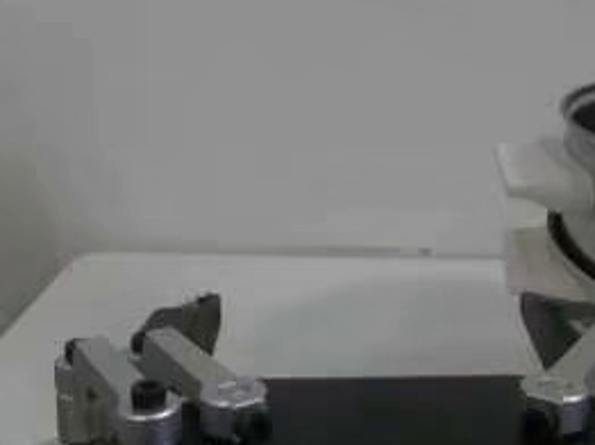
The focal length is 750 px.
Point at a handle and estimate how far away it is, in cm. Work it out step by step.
Position in the image: (546, 178)
Endpoints: (503, 175), (589, 175)
Size in the image = 589 − 503 = 86 px
Real size ≈ 4.4 cm
Depth = focal length × real size ÷ size in the image = 750 × 4.4 ÷ 86 = 38.4 cm
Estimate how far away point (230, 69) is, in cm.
73.0
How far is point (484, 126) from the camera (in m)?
0.73
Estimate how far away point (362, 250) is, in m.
0.77
